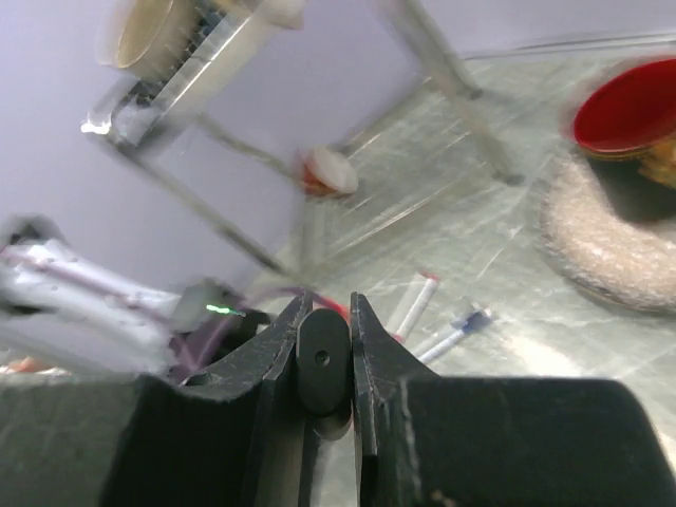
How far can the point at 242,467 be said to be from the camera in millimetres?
59

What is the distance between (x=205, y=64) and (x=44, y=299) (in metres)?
0.307

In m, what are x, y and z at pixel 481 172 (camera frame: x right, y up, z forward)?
(0.194, 0.112, 0.594)

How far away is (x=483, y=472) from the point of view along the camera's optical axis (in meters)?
0.030

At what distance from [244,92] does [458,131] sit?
16.47 inches

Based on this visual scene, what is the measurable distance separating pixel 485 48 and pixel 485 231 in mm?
462

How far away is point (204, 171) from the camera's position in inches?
33.45

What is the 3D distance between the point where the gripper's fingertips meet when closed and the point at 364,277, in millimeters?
522

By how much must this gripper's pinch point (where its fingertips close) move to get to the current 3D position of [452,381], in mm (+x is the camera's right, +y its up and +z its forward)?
(14, 8, -115)

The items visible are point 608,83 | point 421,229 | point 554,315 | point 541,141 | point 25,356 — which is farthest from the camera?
point 25,356

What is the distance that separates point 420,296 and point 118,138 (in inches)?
17.94

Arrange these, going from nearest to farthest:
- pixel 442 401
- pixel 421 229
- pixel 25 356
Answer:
pixel 442 401 < pixel 421 229 < pixel 25 356

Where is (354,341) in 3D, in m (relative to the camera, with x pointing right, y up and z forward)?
(0.002, -0.022, 0.100)

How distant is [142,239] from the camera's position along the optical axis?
0.854 meters

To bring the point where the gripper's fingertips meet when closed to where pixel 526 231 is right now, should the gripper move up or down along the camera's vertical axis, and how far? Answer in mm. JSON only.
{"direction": "up", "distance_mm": 42}

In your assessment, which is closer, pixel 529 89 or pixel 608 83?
pixel 608 83

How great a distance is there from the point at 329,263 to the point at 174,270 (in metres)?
0.391

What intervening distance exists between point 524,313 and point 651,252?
0.419 ft

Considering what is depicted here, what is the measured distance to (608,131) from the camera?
0.386 meters

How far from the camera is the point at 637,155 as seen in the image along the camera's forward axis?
322 millimetres

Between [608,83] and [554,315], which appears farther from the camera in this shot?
[554,315]

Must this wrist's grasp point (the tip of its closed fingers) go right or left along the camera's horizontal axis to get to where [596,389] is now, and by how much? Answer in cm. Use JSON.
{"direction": "right", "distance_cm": 2.6}

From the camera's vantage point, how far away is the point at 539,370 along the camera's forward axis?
0.396 m

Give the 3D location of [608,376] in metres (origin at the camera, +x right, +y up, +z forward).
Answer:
(0.225, -0.107, 0.352)

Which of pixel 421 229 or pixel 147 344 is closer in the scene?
pixel 147 344

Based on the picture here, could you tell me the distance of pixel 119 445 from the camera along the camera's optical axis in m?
0.031

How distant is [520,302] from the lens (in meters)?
0.452
